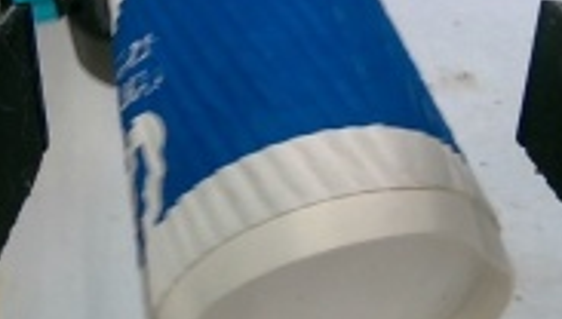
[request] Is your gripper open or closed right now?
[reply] It is open.
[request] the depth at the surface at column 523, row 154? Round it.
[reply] 11 inches
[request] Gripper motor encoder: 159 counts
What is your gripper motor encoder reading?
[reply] 159 counts.
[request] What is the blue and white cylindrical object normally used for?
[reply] Holding or storing something inside.
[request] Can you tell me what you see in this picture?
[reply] A blue and white cylindrical container with a pale rounded end lies between two dark gripper fingers over a whitish surface, with part of a dark object behind it.
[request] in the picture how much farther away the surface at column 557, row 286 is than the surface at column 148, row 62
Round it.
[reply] 5 inches
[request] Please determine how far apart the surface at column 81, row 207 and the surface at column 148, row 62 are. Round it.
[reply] 7 inches
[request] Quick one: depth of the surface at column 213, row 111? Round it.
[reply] 4 inches
